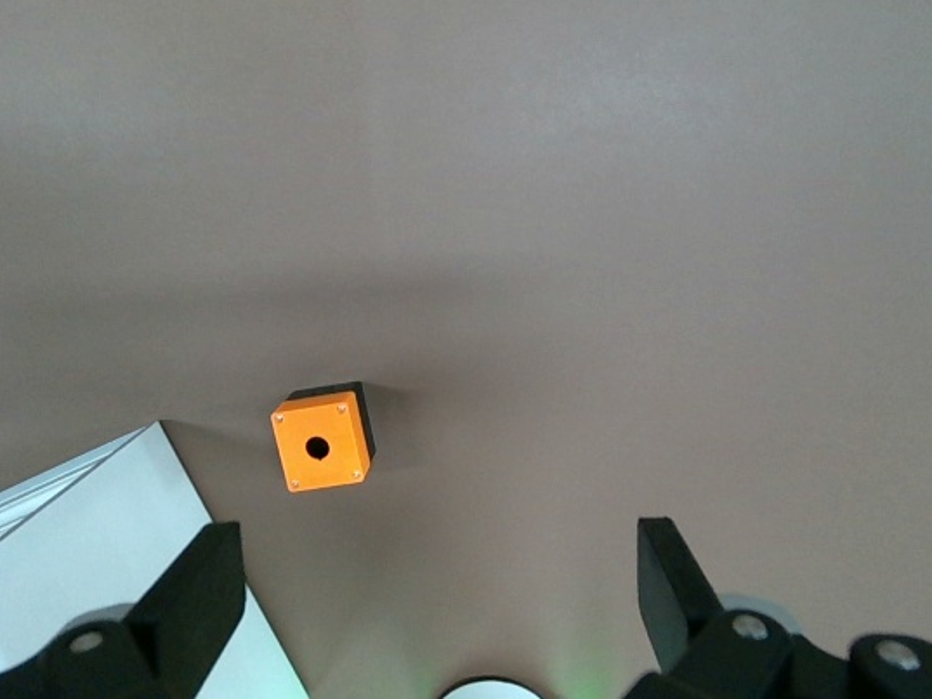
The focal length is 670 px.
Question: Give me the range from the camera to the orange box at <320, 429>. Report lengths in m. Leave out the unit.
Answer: 0.605

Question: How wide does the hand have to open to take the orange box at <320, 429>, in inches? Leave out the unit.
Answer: 3.3

